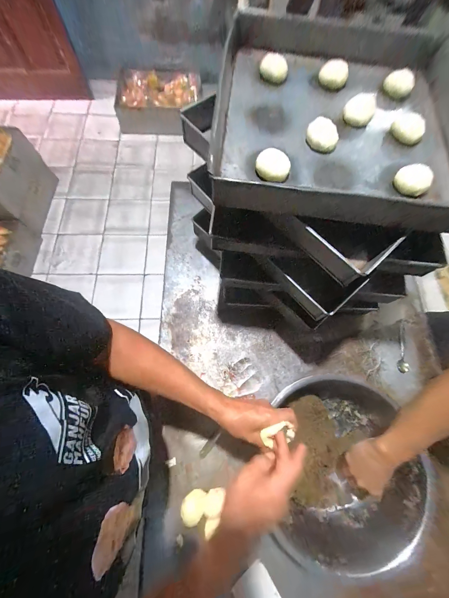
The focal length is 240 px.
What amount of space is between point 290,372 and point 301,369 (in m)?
0.033

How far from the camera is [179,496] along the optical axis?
0.554 metres

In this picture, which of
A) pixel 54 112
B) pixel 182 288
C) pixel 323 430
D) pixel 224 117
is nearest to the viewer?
pixel 224 117

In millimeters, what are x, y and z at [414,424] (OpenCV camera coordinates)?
(330, 219, 410)

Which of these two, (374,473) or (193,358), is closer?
(374,473)

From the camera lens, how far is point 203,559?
1.759 feet

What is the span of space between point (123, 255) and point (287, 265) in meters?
1.402

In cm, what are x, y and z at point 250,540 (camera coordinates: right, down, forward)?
(6.0, 56.4, 55.1)

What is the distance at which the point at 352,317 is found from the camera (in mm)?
703

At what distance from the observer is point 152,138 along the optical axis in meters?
2.000

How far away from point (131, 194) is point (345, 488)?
234.9 cm

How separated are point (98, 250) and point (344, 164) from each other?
161.7cm

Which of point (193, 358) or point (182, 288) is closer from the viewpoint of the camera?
point (193, 358)

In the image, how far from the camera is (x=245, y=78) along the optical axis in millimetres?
483

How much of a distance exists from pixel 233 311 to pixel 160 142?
1.919 m

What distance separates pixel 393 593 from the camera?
54.2 cm

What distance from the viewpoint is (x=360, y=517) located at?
1.718ft

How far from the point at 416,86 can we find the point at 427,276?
4.306ft

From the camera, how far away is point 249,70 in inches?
19.14

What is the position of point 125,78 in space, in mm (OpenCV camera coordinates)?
(-714, -1592, 1700)

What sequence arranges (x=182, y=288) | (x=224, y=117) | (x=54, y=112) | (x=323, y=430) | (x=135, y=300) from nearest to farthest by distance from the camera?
(x=224, y=117)
(x=323, y=430)
(x=182, y=288)
(x=135, y=300)
(x=54, y=112)

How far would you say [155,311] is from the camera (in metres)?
1.604

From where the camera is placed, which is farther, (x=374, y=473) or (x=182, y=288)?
(x=182, y=288)
